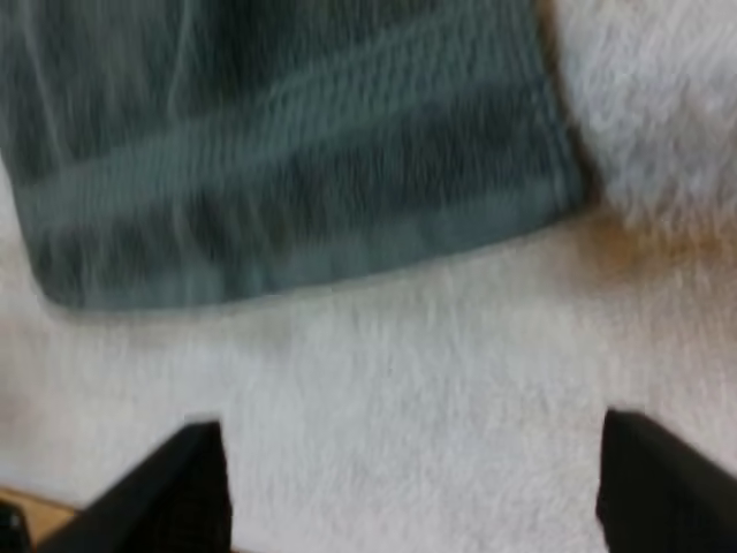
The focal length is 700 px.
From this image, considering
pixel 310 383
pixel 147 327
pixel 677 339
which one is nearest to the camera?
pixel 677 339

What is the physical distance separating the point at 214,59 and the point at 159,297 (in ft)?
0.36

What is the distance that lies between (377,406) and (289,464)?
0.194ft

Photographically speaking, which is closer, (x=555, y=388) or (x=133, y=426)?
(x=555, y=388)

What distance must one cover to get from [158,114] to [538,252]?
16.5 centimetres

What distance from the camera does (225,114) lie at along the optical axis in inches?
10.14

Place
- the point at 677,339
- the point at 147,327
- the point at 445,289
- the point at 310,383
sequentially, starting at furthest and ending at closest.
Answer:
1. the point at 147,327
2. the point at 310,383
3. the point at 445,289
4. the point at 677,339

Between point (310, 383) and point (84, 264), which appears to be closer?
point (310, 383)

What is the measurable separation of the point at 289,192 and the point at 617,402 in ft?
0.42

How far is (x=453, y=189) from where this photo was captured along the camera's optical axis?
0.21 meters

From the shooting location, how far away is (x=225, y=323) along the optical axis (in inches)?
11.39

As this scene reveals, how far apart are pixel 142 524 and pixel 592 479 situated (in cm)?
16.0

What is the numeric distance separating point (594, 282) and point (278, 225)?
117 millimetres

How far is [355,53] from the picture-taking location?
21.9 centimetres

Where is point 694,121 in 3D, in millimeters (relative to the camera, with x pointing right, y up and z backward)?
(76, 40, -169)

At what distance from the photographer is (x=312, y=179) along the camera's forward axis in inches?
9.52

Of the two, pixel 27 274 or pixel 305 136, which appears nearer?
pixel 305 136

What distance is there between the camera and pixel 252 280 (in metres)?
0.27

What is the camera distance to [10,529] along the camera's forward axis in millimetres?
444

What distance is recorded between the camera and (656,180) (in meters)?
0.18

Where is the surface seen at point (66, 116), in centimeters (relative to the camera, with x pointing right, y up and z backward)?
(-13.9, 7.6, -31.7)

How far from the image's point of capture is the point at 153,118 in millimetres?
282

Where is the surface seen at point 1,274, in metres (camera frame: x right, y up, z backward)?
(-0.207, 0.007, -0.390)
